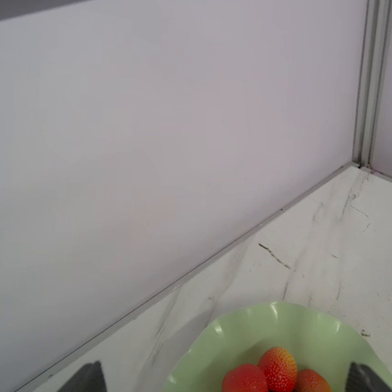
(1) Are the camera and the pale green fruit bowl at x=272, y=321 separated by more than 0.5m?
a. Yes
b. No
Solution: b.
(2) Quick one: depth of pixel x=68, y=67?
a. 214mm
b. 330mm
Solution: b.
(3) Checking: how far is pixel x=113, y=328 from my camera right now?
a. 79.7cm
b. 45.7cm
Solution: b.
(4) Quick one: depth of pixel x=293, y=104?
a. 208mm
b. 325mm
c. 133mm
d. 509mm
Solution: d.
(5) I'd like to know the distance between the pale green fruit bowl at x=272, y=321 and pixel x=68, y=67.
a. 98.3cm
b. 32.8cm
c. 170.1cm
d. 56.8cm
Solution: b.
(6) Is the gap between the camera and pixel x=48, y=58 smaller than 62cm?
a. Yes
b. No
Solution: a.
